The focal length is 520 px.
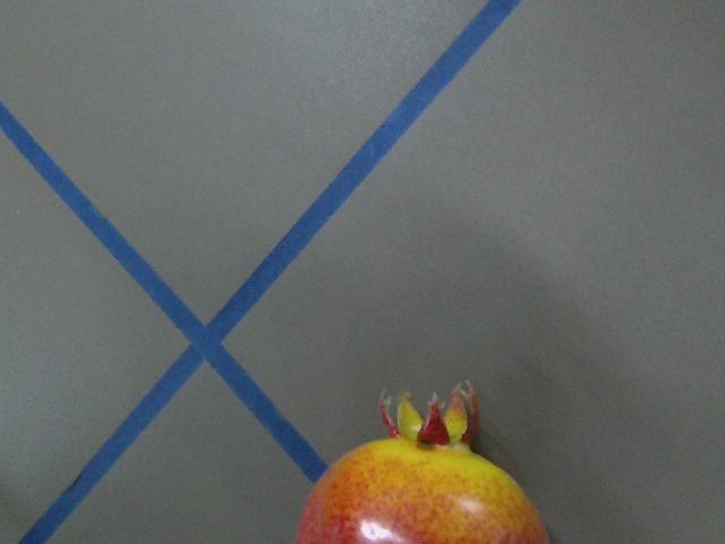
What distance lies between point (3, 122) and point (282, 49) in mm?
157

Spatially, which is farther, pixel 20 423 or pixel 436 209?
pixel 20 423

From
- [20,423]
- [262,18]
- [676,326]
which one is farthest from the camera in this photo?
[20,423]

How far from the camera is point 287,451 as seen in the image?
217mm

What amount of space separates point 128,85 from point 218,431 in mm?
168

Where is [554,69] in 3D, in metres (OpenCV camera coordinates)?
(0.073, -0.076, 0.198)

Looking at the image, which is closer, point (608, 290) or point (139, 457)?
point (608, 290)

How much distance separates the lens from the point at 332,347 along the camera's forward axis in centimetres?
21.4

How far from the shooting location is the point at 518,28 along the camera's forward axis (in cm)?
20.3

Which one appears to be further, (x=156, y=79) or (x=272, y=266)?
(x=156, y=79)

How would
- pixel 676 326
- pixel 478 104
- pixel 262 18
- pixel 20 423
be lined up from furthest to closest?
pixel 20 423, pixel 262 18, pixel 478 104, pixel 676 326

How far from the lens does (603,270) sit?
0.619 feet

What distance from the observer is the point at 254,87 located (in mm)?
232

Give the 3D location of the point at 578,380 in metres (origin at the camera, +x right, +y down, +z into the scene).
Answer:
(0.078, 0.040, 0.188)

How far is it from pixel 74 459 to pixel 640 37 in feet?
0.98

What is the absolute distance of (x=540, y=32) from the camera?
0.20m

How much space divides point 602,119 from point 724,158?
4.3 centimetres

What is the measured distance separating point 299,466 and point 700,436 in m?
0.15

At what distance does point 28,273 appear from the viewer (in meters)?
0.26

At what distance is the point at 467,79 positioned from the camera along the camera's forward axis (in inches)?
8.13

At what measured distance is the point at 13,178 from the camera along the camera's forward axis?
0.27 meters

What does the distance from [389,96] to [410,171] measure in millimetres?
33

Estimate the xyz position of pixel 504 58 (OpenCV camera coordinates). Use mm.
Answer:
(55, -82, 203)
